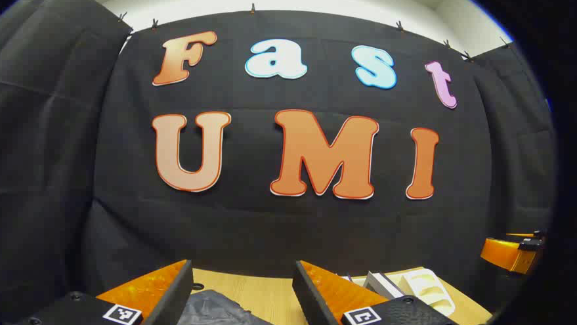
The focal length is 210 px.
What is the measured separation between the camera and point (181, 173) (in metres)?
0.668

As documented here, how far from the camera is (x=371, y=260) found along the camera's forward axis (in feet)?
2.477

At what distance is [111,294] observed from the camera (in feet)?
0.191

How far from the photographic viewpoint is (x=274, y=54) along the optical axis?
0.668 metres

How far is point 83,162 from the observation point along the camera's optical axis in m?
0.558

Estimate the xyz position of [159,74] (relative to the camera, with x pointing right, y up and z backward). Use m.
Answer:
(-0.470, 0.404, -0.634)

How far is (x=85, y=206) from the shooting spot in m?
0.562

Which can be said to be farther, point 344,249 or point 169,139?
point 344,249

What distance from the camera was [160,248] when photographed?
26.90 inches

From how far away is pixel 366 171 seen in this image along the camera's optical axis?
0.694 meters

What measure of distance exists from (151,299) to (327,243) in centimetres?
75.7

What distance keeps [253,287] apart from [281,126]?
0.651 metres

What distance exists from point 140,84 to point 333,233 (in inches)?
39.50

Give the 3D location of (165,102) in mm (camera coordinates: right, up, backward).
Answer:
(-439, 265, -647)

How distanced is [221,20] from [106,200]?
1.016m

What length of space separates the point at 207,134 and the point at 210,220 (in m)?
0.355

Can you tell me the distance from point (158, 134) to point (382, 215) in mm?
898

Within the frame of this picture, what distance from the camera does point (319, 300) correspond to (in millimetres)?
91

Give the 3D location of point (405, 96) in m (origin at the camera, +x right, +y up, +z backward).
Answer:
(0.426, 0.261, -0.628)

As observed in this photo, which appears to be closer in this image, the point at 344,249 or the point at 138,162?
the point at 138,162
